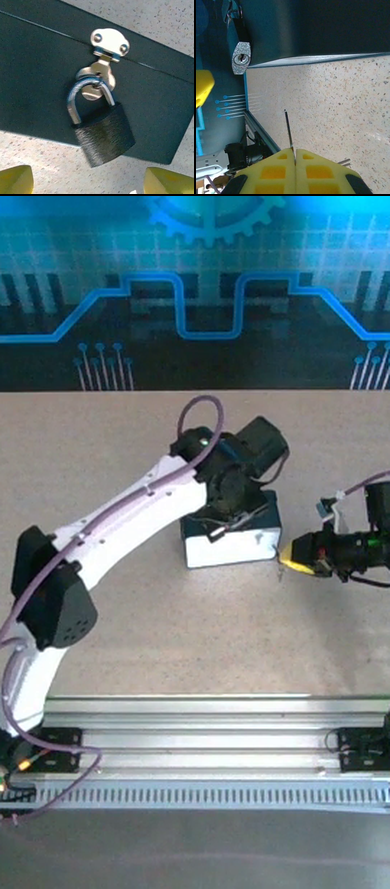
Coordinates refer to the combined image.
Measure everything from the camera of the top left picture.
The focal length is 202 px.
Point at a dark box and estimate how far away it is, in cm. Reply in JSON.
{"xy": [13, 73], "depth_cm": 10.4}
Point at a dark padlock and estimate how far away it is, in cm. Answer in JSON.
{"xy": [106, 131], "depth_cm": 11.1}
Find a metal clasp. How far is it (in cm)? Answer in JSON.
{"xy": [109, 43], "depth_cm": 10.9}
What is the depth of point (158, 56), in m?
0.12
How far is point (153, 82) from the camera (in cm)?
12.6
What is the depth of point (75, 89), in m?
0.11
